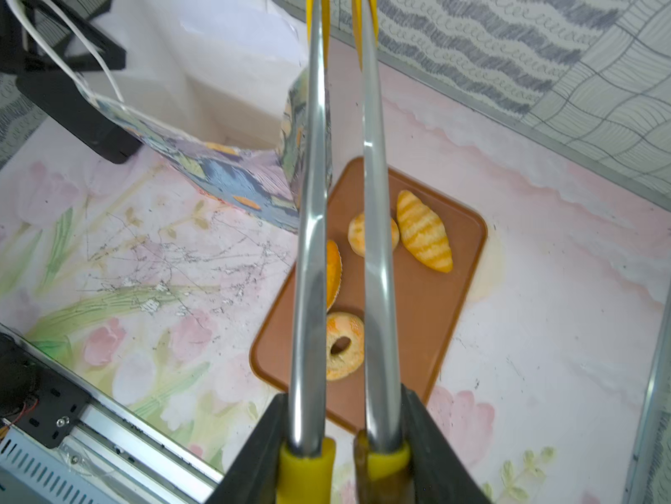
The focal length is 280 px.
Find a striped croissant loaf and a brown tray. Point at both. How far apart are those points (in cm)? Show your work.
Striped croissant loaf: pixel (425, 238), depth ~ 43.7 cm
Brown tray: pixel (430, 292), depth ~ 46.2 cm
Difference across the image ~ 8.4 cm
Depth difference = 46.2 - 43.7 = 2.5 cm
Distance = sqrt(difference across the image**2 + depth difference**2) = sqrt(8.4**2 + 2.5**2) = 8.8 cm
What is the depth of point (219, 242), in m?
0.468
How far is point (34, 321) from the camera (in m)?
0.429
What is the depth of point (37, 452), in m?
0.388
